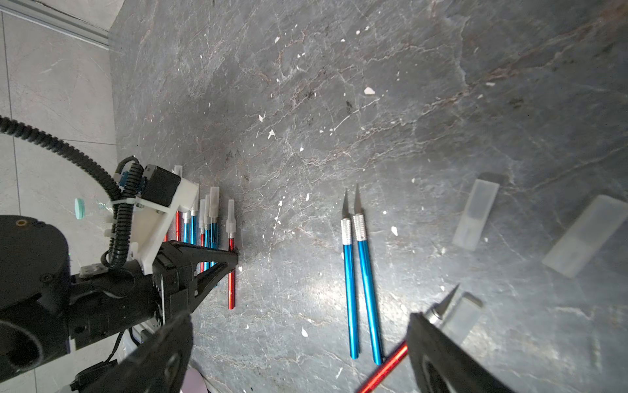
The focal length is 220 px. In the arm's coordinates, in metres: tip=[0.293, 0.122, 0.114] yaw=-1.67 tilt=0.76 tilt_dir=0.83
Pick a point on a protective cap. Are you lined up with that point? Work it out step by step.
Protective cap: pixel (232, 202)
Spot straight below the gripper: (382, 260)
Offset right in the picture ≈ -0.197 m
Offset up in the picture ≈ 0.036 m
Picture right, in the arm's axes = (cos(yaw), sin(yaw)) = (cos(-1.67), sin(-1.67)) = (-0.099, -0.995)
Picture up, in the arm's axes = (-sin(yaw), cos(yaw)) = (0.995, -0.099)
Move = offset right * picture right + offset up * picture up = -0.197 * (-0.099, -0.995) + 0.036 * (0.995, -0.099) = (0.055, 0.192) m
Target = tip + move = (0.293, 0.122) + (0.055, 0.192) = (0.348, 0.314) m
Distance to move = sqrt(0.055^2 + 0.192^2) = 0.200 m
Lined up (within 0.02 m)? 0.200 >= 0.02, so no
